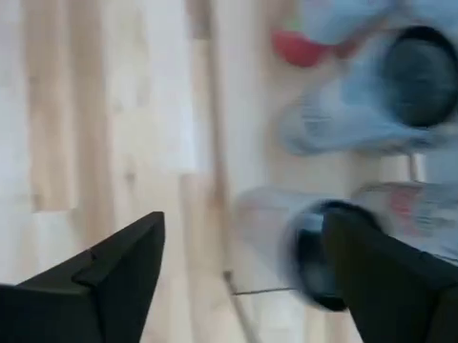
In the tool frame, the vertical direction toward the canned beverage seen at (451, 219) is down.
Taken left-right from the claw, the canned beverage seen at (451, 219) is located 0.138 meters right.
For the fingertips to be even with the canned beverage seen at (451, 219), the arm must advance 0.075 meters.
